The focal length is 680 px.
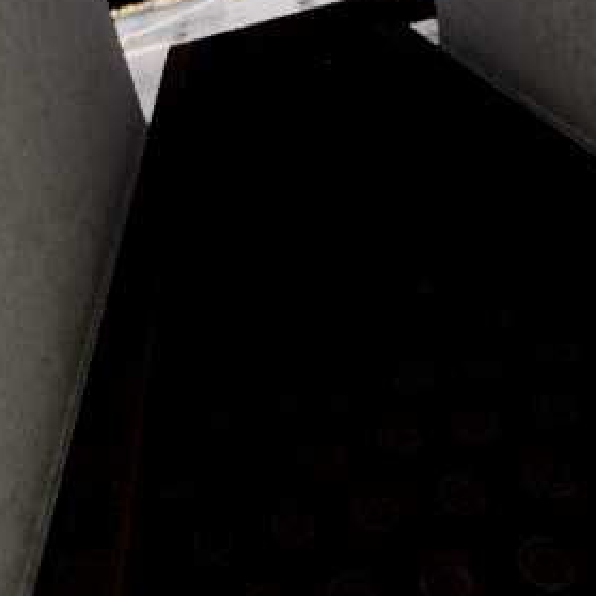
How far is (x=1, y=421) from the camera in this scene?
184cm

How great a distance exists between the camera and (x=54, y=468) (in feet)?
6.98

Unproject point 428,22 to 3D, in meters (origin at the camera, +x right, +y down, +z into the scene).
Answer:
(1.11, -2.43, 5.89)

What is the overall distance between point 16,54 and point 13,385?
4.41 ft

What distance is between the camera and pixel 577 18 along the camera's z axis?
118 inches

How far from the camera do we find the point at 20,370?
2.02 meters

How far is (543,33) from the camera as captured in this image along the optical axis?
11.0ft

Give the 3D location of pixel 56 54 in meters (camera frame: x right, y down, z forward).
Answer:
(-1.16, -1.16, 3.02)

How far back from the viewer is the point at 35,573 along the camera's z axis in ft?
6.14

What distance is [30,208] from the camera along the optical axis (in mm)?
2340

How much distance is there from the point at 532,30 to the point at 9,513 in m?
3.20

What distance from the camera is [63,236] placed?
2.63 m

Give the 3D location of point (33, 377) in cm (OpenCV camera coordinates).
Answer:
(-84, 24, 211)

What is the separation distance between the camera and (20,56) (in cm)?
252
